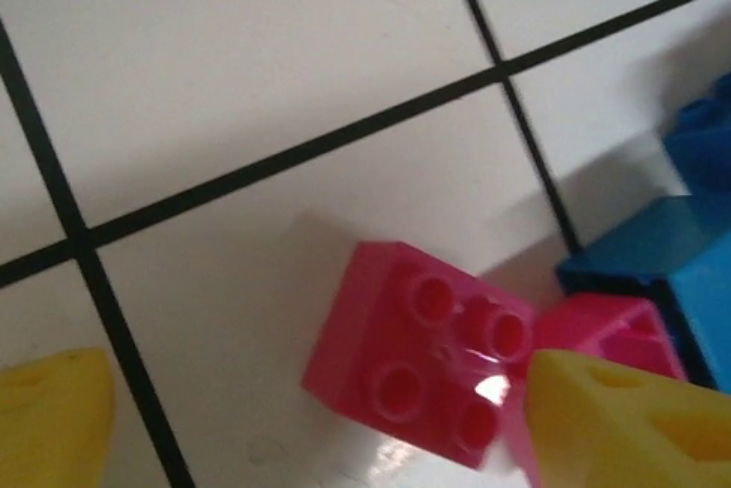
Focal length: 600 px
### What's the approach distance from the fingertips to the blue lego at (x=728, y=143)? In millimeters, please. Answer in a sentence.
Projected onto the approach axis, the distance from the fingertips to the blue lego at (x=728, y=143) comes to 56 mm.

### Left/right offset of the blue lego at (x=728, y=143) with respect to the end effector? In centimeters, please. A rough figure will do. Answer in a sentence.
Measured sideways from the fingers, the position of the blue lego at (x=728, y=143) is 10 cm to the right.

